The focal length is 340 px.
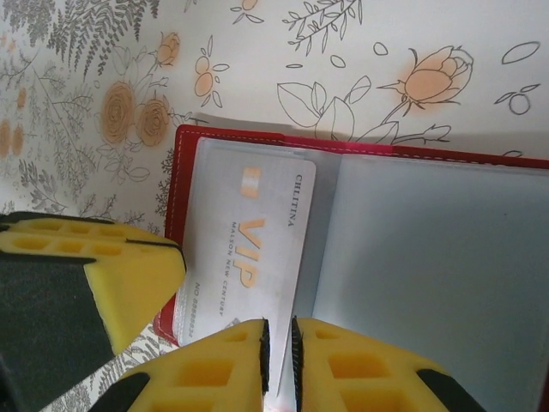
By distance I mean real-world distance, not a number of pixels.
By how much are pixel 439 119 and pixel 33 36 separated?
356 mm

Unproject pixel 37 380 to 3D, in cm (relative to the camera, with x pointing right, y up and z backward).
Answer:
(-7.7, -5.6, -10.7)

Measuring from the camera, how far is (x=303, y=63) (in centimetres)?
12.9

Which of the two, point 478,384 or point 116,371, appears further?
point 116,371

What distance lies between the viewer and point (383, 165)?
0.316 feet

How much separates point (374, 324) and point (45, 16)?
0.353m

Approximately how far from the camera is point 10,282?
9.8 centimetres

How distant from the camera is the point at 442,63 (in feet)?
0.330

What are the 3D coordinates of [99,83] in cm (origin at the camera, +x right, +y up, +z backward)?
(-12.0, 8.2, -22.4)

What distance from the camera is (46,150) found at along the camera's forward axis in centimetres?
27.1

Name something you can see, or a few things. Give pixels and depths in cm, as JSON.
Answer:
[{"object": "credit card", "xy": [250, 222], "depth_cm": 12.7}]

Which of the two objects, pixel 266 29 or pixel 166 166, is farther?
pixel 166 166

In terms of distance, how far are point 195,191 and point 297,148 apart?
5.5 centimetres

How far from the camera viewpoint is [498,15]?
92 millimetres

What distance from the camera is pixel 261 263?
12.4 centimetres

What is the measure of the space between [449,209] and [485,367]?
4.1 centimetres

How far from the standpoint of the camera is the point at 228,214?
13.5cm

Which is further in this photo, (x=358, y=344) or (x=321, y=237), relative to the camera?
(x=321, y=237)
